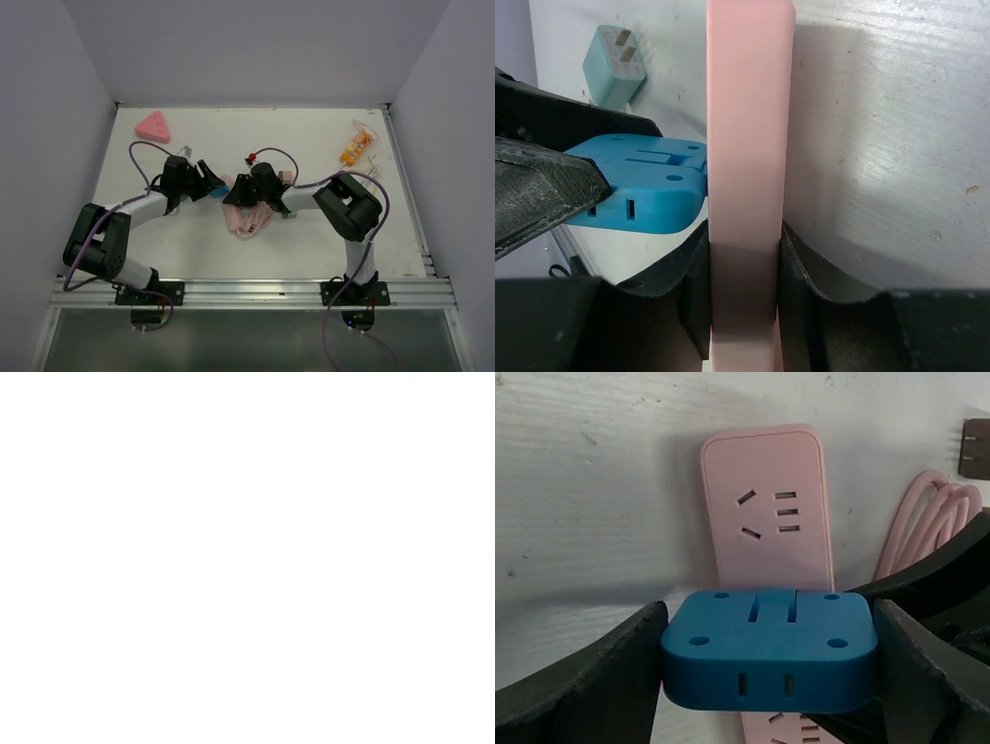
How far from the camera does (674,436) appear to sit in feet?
0.58

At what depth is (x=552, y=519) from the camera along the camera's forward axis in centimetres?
16.0

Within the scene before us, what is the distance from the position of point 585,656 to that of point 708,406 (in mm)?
114

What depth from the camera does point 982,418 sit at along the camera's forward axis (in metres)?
0.31

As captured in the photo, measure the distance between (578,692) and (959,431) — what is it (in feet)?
0.96

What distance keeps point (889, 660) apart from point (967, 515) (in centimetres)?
20.5

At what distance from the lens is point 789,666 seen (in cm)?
12.5

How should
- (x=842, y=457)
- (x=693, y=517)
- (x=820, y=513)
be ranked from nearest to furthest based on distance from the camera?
1. (x=820, y=513)
2. (x=693, y=517)
3. (x=842, y=457)

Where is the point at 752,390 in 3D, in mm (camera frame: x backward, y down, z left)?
(-194, -70, -4)

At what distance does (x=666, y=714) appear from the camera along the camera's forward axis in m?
0.20

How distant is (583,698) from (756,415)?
0.471 feet

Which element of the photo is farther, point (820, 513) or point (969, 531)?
point (969, 531)

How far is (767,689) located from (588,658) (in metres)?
0.05

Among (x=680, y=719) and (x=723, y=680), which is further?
(x=680, y=719)

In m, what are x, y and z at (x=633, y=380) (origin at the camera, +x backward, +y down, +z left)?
(-0.165, -0.062, 0.038)

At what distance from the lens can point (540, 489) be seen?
0.16m

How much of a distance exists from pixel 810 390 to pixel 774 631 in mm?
124

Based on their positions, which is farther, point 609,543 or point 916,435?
point 916,435

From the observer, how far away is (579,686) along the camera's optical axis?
0.09 meters

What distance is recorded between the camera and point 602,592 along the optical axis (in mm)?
176

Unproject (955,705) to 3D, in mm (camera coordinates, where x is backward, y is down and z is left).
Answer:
(-72, 23, -34)

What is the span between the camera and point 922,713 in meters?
0.09

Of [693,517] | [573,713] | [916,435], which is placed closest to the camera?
[573,713]
